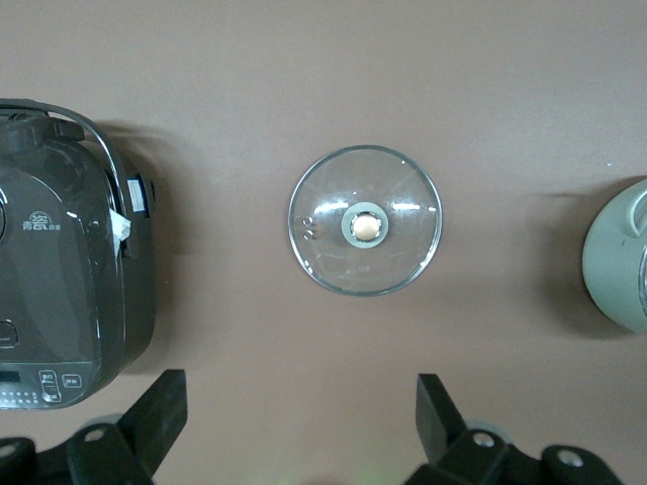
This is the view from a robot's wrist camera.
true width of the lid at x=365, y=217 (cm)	24.2
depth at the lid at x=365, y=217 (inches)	22.3
